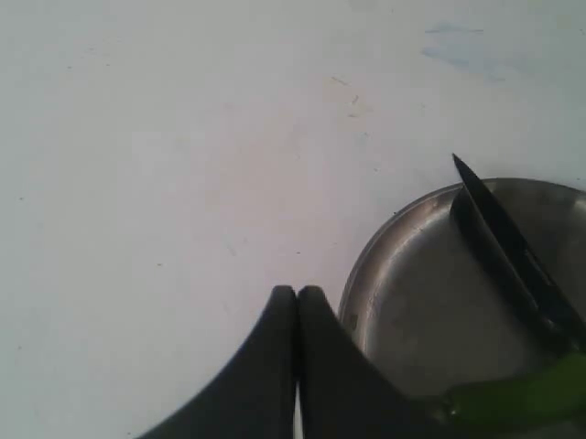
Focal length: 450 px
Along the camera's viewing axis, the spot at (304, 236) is 0.306 m out.
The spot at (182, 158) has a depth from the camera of 0.339 m.
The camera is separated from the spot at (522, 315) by 0.277 m.
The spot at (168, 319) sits 0.270 m from the camera.
